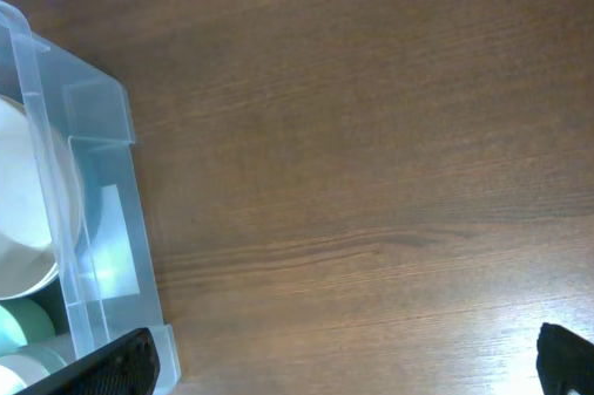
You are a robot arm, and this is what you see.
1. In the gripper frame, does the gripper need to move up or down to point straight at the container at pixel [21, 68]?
up
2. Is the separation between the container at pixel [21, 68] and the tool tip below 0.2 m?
no
